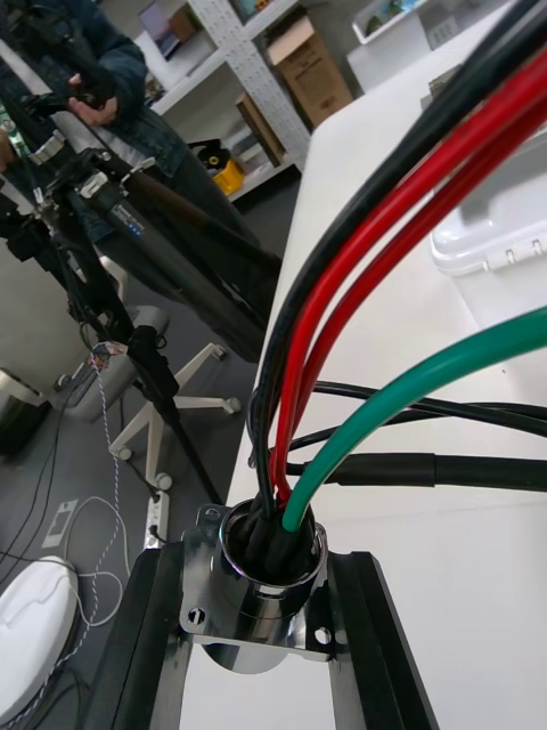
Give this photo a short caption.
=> Colored cables in a metal connector at a gripper
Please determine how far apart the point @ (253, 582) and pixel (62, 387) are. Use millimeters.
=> Best guess: 1596 millimetres.
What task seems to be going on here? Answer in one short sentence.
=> A gripper seems to be handling a metal connector with several thick cables attached.
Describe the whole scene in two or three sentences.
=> Black, red and green cables run into a shiny round metal fitting between two dark gripper jaws, above a white table. A clear or white plastic container sits on the table to the right. On the left, a person stands near black stands or tripods, with shelves, a cardboard box and loose wires on the floor behind.
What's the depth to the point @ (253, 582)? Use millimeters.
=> Depth: 89 millimetres.
